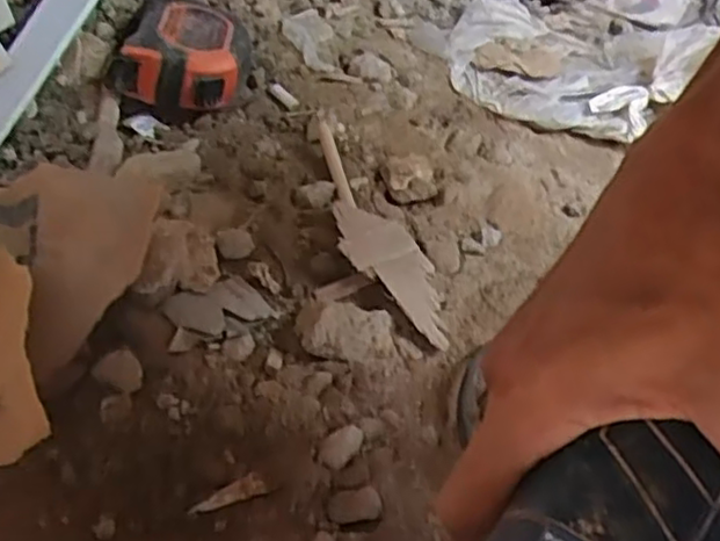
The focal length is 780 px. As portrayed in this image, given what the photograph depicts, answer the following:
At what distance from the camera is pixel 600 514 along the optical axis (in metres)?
0.223

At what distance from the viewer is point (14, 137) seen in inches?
20.12

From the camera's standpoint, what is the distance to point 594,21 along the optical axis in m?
0.743

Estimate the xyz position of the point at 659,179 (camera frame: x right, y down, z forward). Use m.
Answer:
(0.096, -0.029, 0.254)

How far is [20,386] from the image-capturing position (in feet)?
1.058

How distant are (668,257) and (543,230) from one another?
1.005 ft

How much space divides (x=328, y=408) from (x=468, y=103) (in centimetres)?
30.2

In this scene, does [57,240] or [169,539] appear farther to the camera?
[57,240]

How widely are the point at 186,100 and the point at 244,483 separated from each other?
0.892 ft

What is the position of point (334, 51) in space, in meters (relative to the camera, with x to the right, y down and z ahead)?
(-0.021, -0.176, 0.630)

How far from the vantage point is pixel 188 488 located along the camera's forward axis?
14.98 inches

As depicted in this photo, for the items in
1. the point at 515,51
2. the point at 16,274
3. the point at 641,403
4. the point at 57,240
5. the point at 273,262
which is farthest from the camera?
the point at 515,51

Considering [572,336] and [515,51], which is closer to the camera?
[572,336]

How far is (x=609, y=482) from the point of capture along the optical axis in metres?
0.228

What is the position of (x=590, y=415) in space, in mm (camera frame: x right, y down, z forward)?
(70, 44, 240)

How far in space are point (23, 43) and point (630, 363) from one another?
47.0 cm

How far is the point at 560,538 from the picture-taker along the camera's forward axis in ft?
0.726

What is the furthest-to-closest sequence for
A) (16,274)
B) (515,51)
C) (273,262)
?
(515,51), (273,262), (16,274)

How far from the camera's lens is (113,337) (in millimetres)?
414

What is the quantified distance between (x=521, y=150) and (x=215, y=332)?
288 mm

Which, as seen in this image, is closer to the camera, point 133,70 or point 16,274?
point 16,274

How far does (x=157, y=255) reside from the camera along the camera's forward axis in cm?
44.7

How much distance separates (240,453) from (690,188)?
0.252 metres
